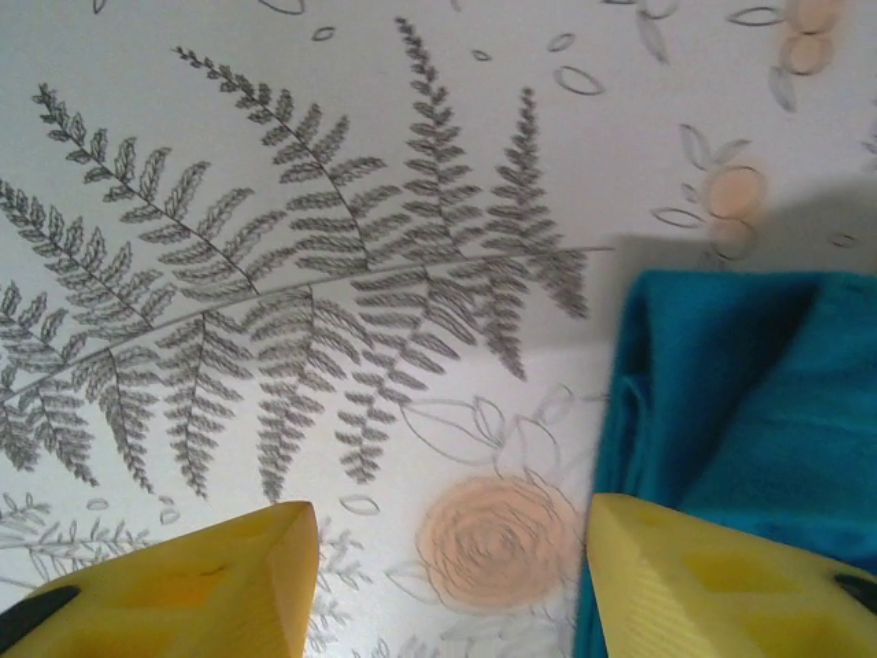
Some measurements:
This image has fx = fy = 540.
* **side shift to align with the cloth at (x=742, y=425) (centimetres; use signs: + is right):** +5.8
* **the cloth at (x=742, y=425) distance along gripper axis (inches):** 0.7
